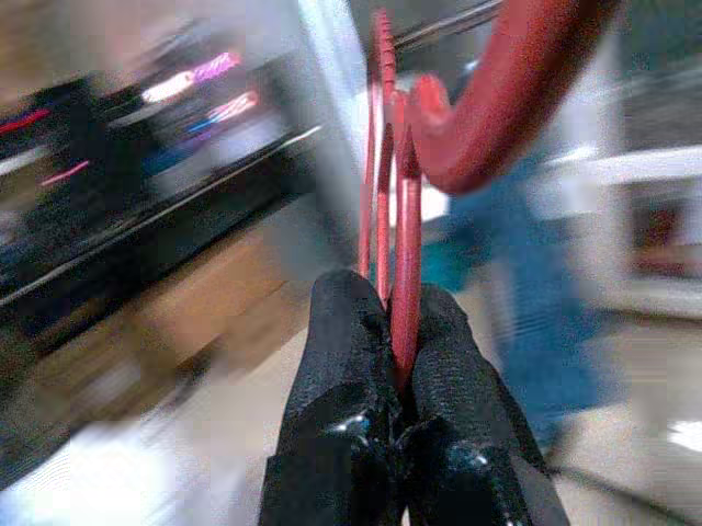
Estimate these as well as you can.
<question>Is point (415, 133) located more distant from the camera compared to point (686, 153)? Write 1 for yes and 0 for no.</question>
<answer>0</answer>
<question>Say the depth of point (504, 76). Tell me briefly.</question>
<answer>0.063 m.</answer>
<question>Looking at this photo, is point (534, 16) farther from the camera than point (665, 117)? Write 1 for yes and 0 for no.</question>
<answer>0</answer>
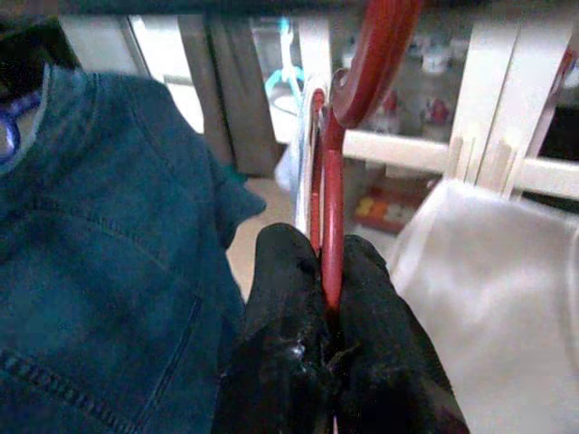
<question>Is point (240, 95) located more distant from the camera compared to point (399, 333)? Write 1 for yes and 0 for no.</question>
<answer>1</answer>
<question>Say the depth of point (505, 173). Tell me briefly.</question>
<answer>0.649 m.</answer>
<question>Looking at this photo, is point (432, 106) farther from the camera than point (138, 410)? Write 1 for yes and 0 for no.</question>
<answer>1</answer>
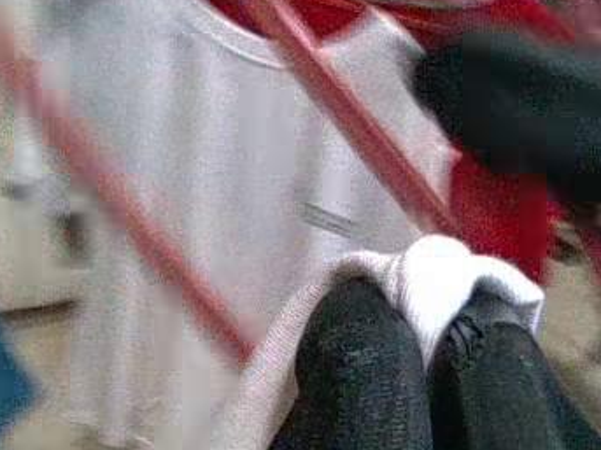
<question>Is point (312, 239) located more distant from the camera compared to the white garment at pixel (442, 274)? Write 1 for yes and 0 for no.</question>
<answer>1</answer>
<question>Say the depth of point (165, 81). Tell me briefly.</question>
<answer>0.567 m.</answer>
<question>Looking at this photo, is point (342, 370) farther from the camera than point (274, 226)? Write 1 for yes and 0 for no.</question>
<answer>0</answer>
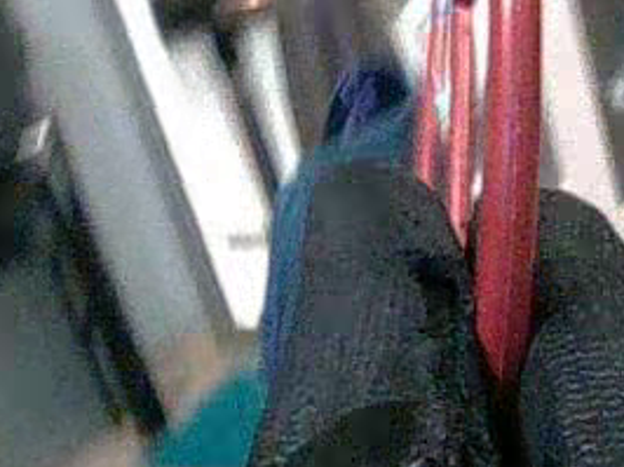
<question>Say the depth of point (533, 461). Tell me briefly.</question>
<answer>0.063 m.</answer>
